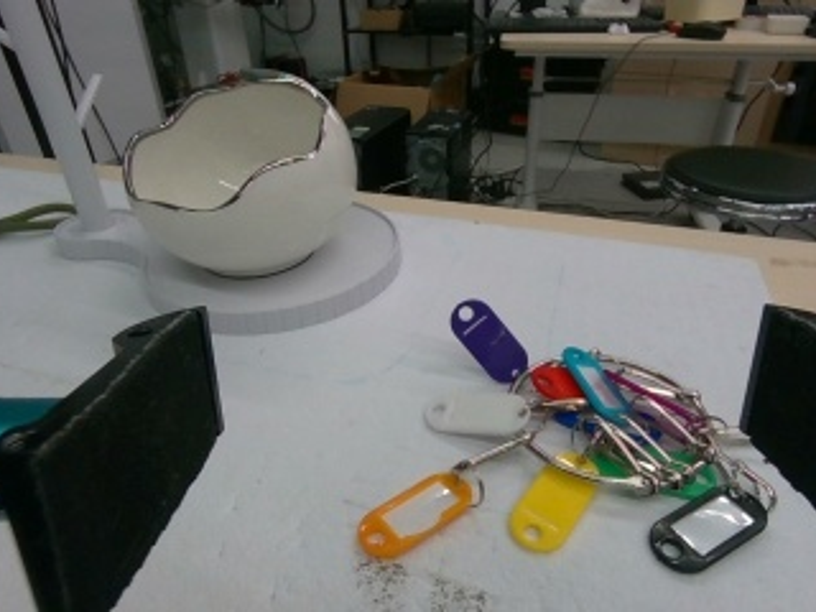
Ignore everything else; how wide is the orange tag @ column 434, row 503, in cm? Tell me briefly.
Best guess: 2.0 cm.
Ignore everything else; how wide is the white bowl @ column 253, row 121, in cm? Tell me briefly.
Best guess: 12.2 cm.
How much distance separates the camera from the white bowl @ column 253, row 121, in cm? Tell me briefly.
Depth: 36.2 cm.
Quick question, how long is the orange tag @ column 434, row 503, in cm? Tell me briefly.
Looks like 4.7 cm.
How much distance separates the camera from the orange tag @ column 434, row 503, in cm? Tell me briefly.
Somewhere near 21.3 cm.
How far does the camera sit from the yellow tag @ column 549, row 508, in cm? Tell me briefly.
Depth: 21.0 cm.
